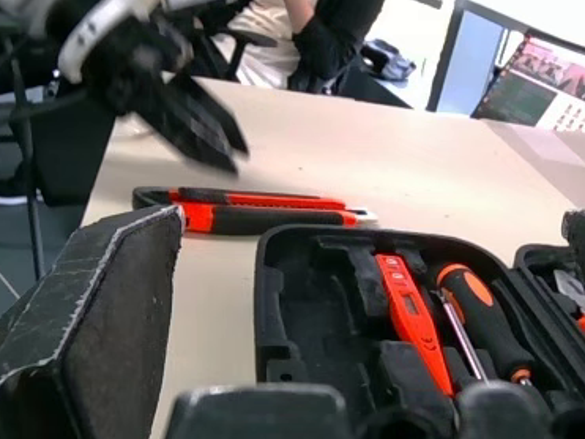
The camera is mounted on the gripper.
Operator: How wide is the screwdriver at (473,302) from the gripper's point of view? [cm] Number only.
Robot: 2.0
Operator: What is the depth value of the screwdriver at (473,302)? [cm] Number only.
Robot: 31.6
